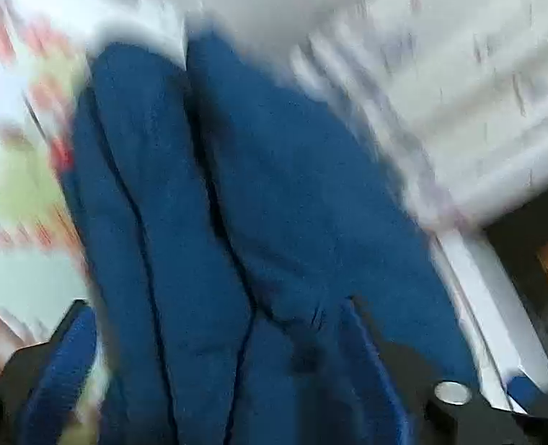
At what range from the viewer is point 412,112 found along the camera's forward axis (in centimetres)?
82.6

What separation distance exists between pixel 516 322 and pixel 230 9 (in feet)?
3.158

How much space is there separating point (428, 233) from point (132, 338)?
60.0 centimetres

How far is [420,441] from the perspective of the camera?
70 millimetres

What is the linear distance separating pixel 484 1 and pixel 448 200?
514mm

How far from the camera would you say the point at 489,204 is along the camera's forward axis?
2.059 ft

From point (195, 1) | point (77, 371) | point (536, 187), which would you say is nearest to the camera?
point (77, 371)

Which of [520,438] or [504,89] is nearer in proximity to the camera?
[520,438]

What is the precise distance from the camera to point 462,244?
0.698 m

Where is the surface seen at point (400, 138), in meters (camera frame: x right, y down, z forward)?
(0.241, -0.154, 0.807)

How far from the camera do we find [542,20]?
0.682 meters

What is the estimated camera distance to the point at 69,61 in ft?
0.889

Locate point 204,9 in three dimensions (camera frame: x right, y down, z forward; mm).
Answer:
(-166, -535, 1015)

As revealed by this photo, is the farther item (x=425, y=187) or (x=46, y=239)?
(x=425, y=187)

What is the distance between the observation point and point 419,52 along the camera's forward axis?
867 millimetres

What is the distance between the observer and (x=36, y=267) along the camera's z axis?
162 mm

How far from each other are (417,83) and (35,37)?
2.585ft

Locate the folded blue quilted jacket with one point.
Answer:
(224, 187)
